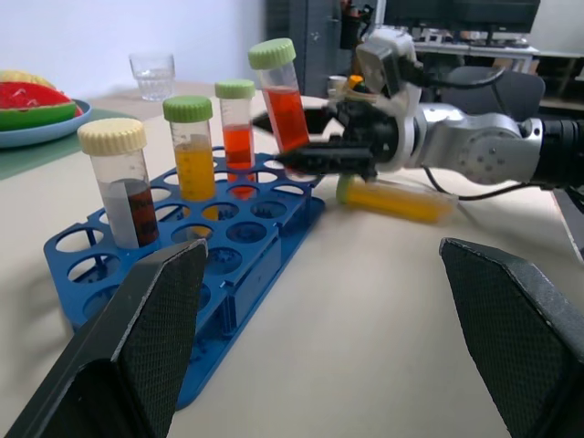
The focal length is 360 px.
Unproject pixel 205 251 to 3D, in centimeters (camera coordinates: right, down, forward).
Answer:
(-2.3, 0.8, 9.5)

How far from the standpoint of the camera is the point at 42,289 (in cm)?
25.8

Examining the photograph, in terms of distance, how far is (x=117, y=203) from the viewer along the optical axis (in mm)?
213

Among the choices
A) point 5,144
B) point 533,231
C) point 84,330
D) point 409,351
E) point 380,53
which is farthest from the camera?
point 5,144

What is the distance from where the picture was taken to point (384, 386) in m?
0.201

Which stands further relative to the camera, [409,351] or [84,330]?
[409,351]

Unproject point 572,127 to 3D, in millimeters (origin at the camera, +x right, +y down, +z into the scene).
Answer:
(245, -83, 310)

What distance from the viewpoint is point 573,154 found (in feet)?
1.012

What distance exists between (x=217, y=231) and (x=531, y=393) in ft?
0.693

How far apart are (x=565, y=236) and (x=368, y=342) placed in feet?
0.818

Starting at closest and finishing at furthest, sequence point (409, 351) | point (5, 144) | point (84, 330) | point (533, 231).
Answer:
point (84, 330) < point (409, 351) < point (533, 231) < point (5, 144)

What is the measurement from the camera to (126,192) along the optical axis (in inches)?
8.33

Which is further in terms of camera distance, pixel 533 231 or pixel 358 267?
pixel 533 231

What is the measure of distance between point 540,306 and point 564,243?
33.9 cm

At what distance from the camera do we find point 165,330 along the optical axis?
0.072 m

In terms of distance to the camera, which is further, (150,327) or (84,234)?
(84,234)

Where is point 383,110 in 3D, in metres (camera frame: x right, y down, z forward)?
(0.081, -0.099, 0.321)

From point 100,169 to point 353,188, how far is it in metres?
0.242

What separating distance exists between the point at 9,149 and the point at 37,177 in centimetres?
12.6

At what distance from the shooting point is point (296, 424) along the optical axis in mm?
181

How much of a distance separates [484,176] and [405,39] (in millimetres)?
148

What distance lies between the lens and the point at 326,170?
29.7 cm

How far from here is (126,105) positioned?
705mm
